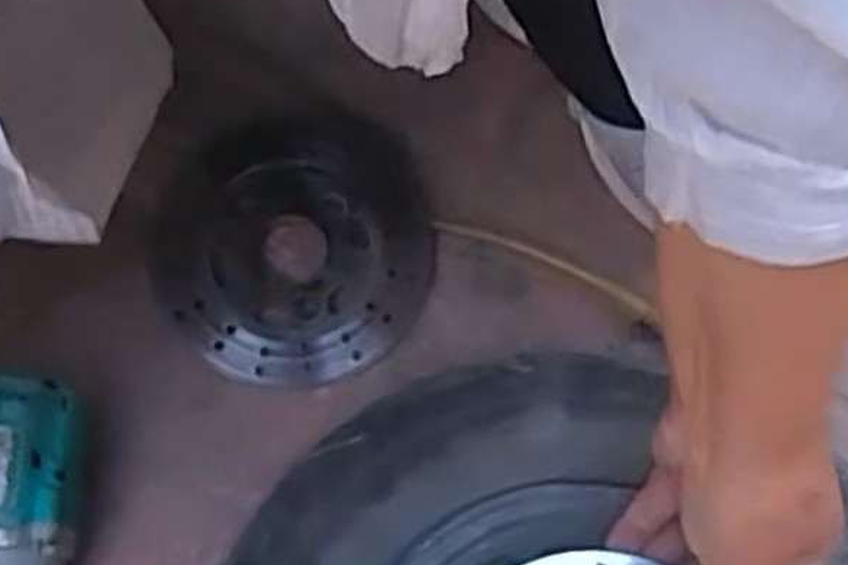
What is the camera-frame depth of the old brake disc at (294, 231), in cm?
60.9
